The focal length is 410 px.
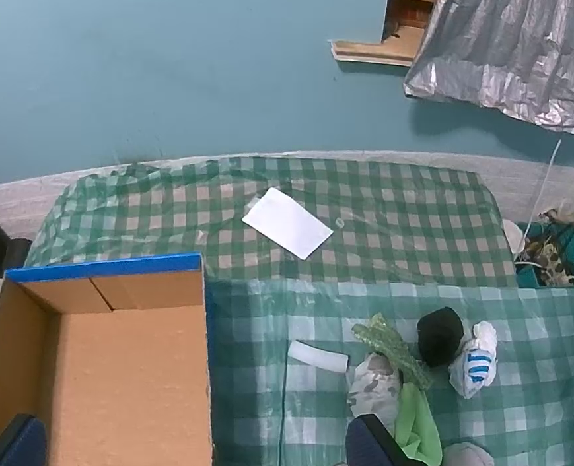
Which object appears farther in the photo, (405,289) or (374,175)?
(374,175)

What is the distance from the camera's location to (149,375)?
1.357 feet

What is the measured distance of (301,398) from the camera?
0.414 meters

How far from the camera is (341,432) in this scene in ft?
1.298

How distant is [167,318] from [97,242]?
54.7 cm

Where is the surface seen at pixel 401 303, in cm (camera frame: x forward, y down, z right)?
(49.0, 8.3, 14.6)

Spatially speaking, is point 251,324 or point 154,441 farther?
point 251,324

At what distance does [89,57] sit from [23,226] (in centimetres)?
69.3

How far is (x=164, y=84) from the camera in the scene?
0.804 metres

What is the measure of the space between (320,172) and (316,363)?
25.65 inches

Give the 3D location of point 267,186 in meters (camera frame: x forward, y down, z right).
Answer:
(0.998, -0.115, -0.046)

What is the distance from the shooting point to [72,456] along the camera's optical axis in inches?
13.67

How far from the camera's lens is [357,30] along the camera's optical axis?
2.447 ft

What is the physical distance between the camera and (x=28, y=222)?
1.092m

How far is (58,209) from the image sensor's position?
948mm

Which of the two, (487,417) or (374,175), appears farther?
(374,175)

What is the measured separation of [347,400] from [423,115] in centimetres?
76.3

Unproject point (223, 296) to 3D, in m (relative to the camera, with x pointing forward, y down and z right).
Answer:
(0.479, 0.077, -0.076)

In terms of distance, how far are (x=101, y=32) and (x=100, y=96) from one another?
171mm

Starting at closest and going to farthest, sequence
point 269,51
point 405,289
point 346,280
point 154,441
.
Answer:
1. point 154,441
2. point 405,289
3. point 269,51
4. point 346,280

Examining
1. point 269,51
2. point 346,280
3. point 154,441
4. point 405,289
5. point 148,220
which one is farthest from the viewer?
point 148,220

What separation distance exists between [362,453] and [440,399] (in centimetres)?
38.3

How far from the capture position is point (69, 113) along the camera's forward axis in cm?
81.2
